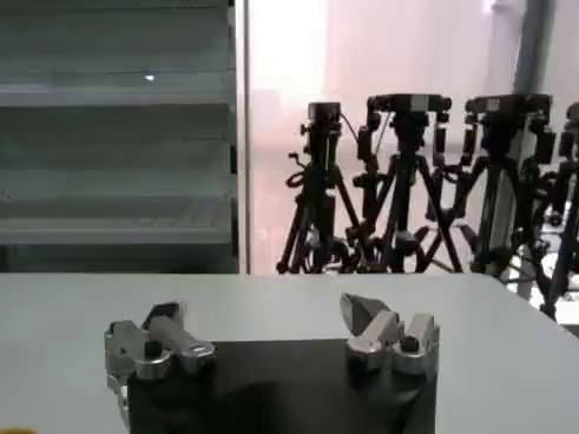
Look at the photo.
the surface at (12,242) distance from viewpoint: 100 cm.
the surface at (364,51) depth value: 148 cm.
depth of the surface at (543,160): 107 cm.
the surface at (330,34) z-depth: 144 cm.
